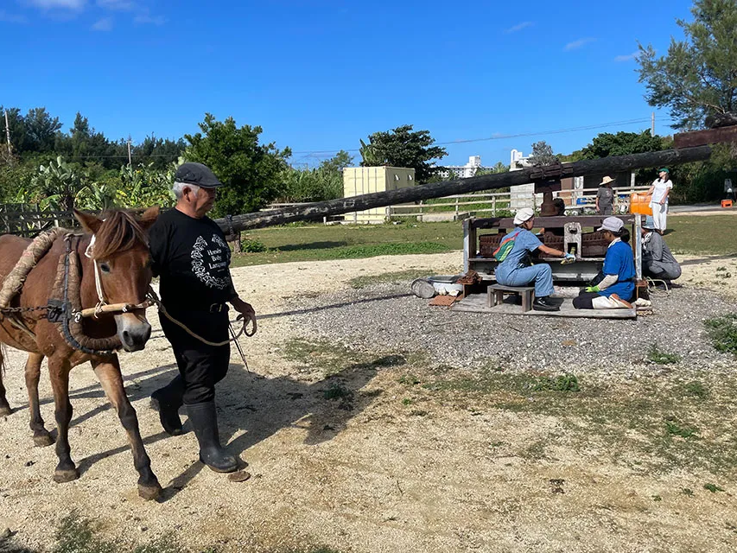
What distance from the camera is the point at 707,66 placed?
122 ft

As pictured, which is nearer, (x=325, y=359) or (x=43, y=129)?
(x=325, y=359)

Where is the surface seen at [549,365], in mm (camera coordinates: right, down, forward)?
(1995, 973, 6260)

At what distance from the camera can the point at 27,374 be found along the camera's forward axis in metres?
4.80

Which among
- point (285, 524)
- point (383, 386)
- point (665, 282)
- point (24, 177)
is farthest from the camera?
point (24, 177)

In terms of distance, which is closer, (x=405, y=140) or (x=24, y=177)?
(x=24, y=177)

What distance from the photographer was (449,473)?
157 inches

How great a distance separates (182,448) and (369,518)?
74.4 inches

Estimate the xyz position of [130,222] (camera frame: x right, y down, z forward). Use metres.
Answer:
(-1.48, -0.34, 3.56)

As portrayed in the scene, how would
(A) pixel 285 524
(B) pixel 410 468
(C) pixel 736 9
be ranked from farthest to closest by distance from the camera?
(C) pixel 736 9
(B) pixel 410 468
(A) pixel 285 524

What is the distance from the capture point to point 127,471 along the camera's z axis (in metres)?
4.25

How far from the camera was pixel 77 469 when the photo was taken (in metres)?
4.21

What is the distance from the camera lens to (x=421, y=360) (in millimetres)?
6660

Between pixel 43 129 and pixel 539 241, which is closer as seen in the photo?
pixel 539 241

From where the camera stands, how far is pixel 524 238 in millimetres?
8157

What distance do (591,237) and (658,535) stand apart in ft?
21.5

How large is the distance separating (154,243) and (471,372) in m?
3.66

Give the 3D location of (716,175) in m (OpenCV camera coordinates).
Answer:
(24.50, -7.08, 39.99)

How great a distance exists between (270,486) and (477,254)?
688 centimetres

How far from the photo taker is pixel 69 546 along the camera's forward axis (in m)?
3.34

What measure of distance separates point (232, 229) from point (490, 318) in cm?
381

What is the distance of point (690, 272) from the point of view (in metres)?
11.6

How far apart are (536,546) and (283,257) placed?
14760mm
